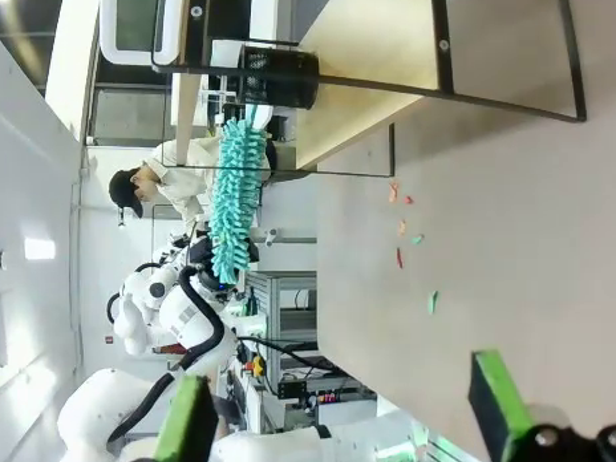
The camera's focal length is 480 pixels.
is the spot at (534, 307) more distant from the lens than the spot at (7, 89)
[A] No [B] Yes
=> [A] No
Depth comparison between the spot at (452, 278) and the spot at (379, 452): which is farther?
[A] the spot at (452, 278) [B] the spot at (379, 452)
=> [B] the spot at (379, 452)
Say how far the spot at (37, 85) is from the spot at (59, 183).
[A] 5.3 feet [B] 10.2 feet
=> [A] 5.3 feet
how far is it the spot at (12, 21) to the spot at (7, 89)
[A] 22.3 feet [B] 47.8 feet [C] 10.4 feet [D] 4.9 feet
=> [C] 10.4 feet
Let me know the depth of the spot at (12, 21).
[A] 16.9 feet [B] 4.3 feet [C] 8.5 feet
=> [A] 16.9 feet
